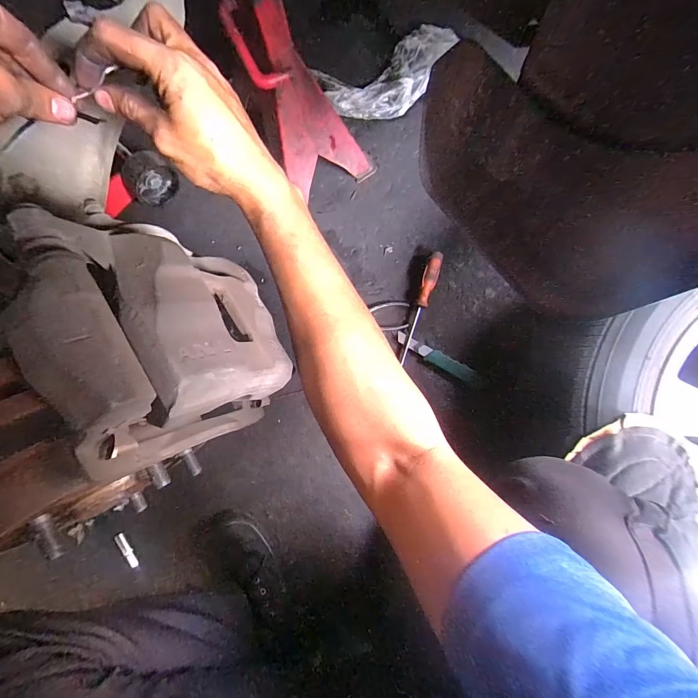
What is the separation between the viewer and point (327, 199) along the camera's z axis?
2.263 feet

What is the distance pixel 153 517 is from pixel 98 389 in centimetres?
61.8

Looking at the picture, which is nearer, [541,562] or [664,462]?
[541,562]

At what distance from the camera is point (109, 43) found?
227 millimetres

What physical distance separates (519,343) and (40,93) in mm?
614

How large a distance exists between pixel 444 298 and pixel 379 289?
0.125m

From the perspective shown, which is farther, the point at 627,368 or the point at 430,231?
the point at 430,231

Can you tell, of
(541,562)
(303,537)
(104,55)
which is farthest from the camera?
(303,537)

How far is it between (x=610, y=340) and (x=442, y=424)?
30.9cm

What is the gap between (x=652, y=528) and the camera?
236 mm

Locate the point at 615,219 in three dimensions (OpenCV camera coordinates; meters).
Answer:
(0.302, -0.147, 0.391)

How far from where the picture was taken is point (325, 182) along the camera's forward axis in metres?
0.690

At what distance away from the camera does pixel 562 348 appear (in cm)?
48.5

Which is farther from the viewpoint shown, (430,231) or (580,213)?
(430,231)

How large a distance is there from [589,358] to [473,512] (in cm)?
33.6

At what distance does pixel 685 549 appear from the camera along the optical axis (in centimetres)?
39.6

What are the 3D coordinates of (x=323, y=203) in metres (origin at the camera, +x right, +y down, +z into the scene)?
(-0.051, -0.290, 0.690)

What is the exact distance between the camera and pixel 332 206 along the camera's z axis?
2.255ft

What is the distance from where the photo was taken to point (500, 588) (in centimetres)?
18.8

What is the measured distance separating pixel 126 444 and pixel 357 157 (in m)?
0.639

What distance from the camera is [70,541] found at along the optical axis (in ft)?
2.034

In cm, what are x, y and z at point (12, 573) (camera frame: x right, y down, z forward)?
(-63.5, 42.3, 65.0)

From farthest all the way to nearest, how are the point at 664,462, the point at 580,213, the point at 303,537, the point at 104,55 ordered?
the point at 303,537, the point at 580,213, the point at 664,462, the point at 104,55
